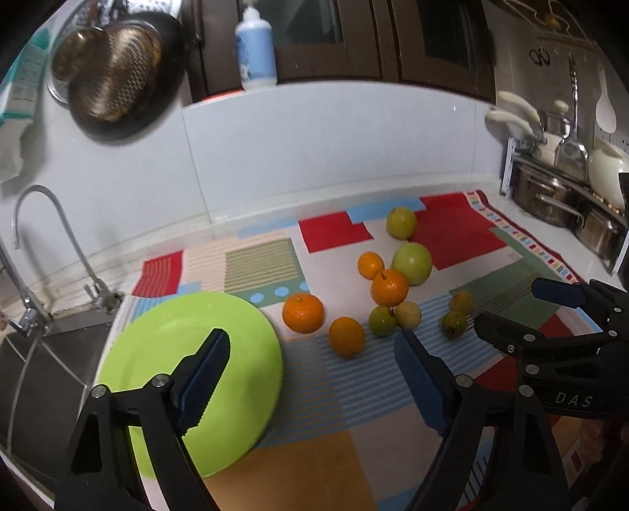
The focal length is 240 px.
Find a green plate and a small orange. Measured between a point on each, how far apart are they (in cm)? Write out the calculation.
Green plate: pixel (169, 332), depth: about 24.3 cm
Small orange: pixel (302, 311), depth: about 22.7 cm
Offset across the image: about 16.4 cm
Depth offset = 24.3 - 22.7 = 1.6 cm
Distance = sqrt(offset across the image^2 + depth offset^2) = sqrt(16.4^2 + 1.6^2) = 16.5 cm
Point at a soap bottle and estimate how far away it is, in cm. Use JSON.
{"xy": [263, 75], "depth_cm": 28.1}
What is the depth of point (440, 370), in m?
0.075
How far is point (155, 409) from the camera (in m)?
0.054
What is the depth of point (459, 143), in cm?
41.1
